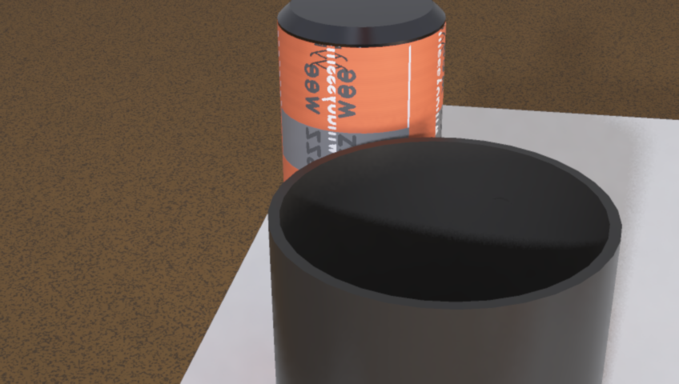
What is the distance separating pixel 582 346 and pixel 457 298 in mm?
84

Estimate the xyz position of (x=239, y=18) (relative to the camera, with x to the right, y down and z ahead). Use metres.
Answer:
(-0.162, -0.283, 1.704)

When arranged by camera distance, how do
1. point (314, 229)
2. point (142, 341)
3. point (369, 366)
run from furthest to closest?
point (142, 341) > point (314, 229) > point (369, 366)

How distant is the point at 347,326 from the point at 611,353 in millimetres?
178

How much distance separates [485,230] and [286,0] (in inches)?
59.46

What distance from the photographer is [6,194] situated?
1169 millimetres

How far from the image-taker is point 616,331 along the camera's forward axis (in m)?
0.40

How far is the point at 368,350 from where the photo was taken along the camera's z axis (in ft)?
0.80

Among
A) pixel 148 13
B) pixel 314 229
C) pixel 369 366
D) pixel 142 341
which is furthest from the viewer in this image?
pixel 148 13

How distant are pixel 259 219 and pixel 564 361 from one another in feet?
2.87

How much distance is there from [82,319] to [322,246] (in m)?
0.69

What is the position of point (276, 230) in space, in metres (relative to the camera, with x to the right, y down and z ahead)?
(-0.016, 0.010, 0.263)

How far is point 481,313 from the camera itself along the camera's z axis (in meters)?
0.23

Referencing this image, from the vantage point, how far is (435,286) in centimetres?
33.3

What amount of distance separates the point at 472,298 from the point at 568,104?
1085 millimetres

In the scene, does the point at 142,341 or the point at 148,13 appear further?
the point at 148,13

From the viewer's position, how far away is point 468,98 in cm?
139.6

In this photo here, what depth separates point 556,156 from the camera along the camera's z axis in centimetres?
53.5

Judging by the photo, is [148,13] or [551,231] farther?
[148,13]

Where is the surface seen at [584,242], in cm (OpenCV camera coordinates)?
(6.8, 1.4, 28.9)

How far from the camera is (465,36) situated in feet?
5.29

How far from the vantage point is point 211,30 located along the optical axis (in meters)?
1.65

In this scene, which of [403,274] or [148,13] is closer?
[403,274]
